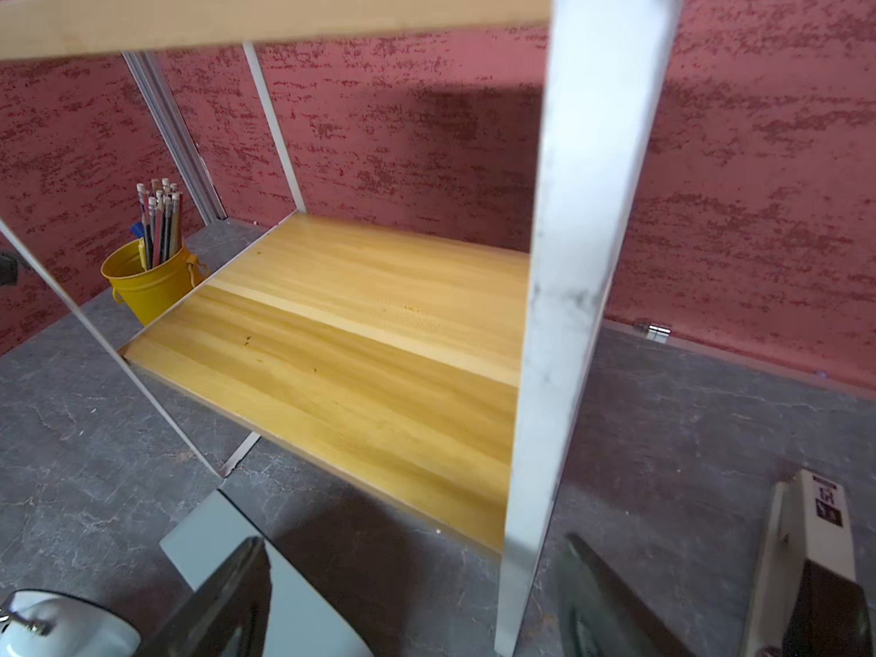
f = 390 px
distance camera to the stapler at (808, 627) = 21.0 centimeters
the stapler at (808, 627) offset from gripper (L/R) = 21.6 centimeters right
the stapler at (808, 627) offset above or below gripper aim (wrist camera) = 13.7 centimeters down
